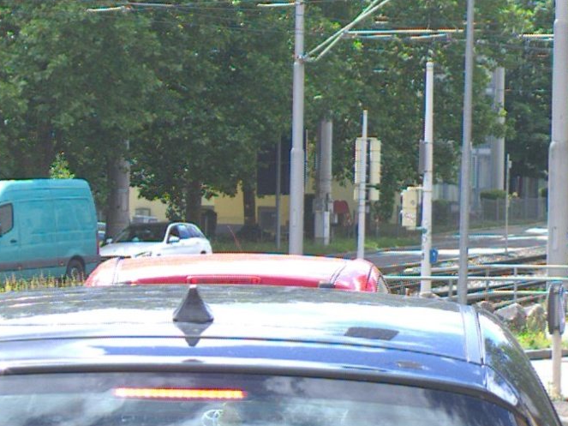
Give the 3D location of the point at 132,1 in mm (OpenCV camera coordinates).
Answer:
(-3646, -5058, 70674)

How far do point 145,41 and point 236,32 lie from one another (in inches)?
141

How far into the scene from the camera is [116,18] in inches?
2760

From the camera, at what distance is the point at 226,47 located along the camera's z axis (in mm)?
74924

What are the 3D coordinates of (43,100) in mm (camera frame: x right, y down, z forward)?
(-5738, -2661, 70025)

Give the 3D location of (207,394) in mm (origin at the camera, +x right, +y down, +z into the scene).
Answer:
(-124, 292, 4751)

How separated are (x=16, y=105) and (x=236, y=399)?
66.5m

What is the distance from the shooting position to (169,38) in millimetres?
71503

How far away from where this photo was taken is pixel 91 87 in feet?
234

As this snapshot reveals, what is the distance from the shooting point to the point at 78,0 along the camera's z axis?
7205 cm

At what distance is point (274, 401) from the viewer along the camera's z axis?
461 centimetres

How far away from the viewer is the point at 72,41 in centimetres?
7058

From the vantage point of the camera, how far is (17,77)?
70.9 metres

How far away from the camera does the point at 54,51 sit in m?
71.8
